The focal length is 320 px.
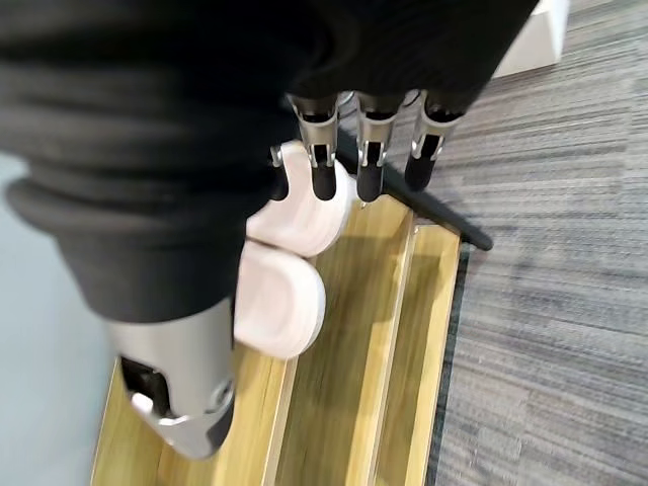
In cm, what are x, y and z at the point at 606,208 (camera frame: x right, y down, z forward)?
(47.4, -7.9, 50.0)

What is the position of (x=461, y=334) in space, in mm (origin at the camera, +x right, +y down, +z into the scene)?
(294, 148, 611)

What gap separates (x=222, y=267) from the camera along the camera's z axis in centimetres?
6.7

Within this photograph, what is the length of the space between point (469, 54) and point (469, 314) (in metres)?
0.626

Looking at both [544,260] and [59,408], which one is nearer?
[59,408]

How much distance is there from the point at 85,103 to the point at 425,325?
1.919 ft

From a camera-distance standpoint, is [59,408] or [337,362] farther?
[337,362]

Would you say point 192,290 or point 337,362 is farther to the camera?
point 337,362

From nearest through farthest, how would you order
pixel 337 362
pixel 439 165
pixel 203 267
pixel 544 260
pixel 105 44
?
pixel 105 44
pixel 203 267
pixel 337 362
pixel 544 260
pixel 439 165

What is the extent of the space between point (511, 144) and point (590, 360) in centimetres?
39.7

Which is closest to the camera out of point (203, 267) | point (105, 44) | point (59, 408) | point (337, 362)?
point (105, 44)

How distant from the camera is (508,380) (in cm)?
54.7

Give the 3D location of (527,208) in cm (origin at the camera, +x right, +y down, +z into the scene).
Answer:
(39.4, -8.9, 57.3)

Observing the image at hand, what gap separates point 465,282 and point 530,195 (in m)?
0.192

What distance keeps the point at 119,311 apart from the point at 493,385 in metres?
0.652

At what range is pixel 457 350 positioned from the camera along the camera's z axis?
0.610m

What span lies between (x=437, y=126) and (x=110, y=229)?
0.365ft

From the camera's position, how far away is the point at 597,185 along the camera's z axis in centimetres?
51.2

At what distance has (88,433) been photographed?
1.237ft

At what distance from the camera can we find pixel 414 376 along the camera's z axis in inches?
21.92

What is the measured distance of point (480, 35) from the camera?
0.061 meters

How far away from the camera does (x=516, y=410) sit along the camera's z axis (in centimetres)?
53.1

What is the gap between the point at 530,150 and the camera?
583 mm
